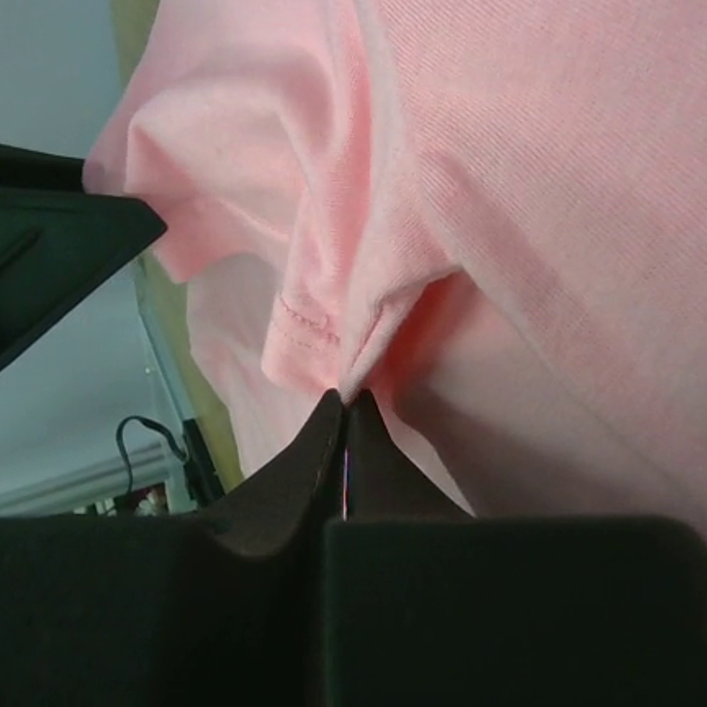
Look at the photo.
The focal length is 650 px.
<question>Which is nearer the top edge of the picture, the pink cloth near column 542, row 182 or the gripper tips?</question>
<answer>the pink cloth near column 542, row 182</answer>
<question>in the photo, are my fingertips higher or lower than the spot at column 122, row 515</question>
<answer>higher</answer>
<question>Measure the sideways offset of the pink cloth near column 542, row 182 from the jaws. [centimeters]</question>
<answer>2.8 cm to the right</answer>
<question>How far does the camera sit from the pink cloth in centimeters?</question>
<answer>8.6 cm</answer>
